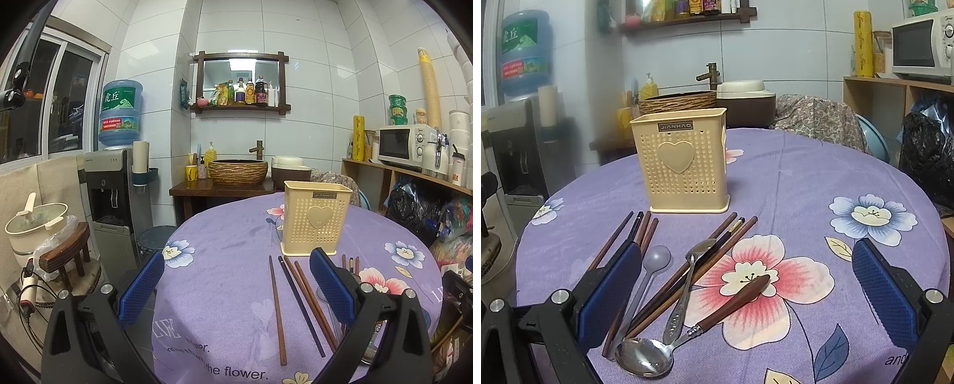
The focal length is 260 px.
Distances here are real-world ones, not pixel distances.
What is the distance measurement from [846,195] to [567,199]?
0.556 metres

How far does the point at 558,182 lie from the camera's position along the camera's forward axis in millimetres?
1060

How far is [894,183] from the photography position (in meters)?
0.421

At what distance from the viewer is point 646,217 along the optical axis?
1.357 ft

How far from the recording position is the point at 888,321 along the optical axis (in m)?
0.069

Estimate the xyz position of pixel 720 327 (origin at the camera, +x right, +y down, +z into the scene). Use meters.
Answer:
(0.000, 0.126, 0.220)

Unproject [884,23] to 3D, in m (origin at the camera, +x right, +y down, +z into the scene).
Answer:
(0.862, -0.872, 0.949)

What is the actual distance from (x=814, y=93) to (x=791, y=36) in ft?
1.162

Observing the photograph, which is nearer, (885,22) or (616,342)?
(616,342)

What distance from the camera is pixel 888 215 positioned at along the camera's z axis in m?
0.340

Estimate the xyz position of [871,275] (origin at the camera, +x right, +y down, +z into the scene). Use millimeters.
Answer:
(59, 34, 86)

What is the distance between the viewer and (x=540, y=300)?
244mm

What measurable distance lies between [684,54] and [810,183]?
1169 millimetres

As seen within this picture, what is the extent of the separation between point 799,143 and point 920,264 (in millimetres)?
507

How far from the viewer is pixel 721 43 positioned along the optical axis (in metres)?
1.259

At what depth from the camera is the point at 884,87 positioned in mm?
1114

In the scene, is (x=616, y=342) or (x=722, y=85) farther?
(x=722, y=85)

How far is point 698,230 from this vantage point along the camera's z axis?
1.227 feet

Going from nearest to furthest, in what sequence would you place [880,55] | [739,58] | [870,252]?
1. [870,252]
2. [880,55]
3. [739,58]

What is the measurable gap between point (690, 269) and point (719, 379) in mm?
131

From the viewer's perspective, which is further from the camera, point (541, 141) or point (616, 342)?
point (541, 141)

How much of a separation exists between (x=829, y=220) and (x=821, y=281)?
0.128 meters

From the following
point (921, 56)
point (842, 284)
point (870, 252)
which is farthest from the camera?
point (921, 56)
